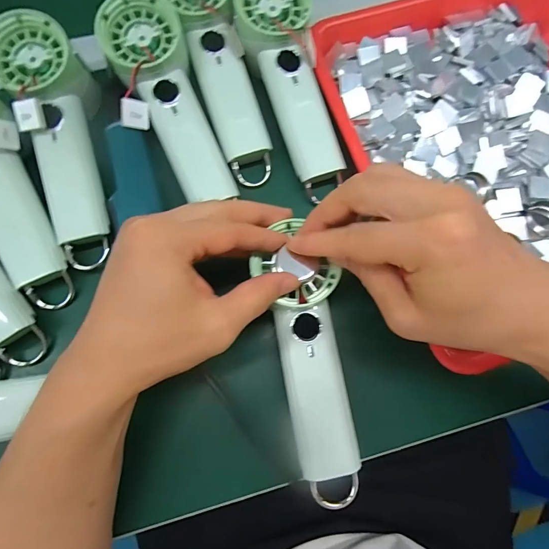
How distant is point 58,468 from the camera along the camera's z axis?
0.596 ft

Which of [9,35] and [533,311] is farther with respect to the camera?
[9,35]

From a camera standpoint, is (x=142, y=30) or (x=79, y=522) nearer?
(x=79, y=522)

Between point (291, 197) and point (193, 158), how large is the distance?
90 mm

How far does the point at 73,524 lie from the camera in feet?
0.64

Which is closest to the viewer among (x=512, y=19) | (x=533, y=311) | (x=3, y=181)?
(x=533, y=311)

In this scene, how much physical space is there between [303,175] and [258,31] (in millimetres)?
120

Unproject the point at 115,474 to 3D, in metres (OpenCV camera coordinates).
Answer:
(-0.099, 0.125, 0.219)

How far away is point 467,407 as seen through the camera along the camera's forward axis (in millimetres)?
309

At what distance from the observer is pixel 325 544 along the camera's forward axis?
343mm

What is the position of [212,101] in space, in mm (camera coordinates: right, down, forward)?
(-53, -146, 300)

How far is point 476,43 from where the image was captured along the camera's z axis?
33.8cm

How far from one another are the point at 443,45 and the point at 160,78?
0.27 metres

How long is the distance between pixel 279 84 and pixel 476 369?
27.3 cm

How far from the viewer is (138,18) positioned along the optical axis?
0.29 meters

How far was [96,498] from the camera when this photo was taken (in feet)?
0.66

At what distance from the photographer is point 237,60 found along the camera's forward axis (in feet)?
0.99

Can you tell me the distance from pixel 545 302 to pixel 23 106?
364 mm

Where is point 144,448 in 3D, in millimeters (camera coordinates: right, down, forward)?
(-103, 138, 278)

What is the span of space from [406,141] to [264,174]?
0.13m

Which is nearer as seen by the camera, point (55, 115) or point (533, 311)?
point (533, 311)

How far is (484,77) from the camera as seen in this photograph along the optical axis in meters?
0.33

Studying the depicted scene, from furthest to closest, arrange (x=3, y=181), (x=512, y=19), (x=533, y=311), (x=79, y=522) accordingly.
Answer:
1. (x=512, y=19)
2. (x=3, y=181)
3. (x=79, y=522)
4. (x=533, y=311)
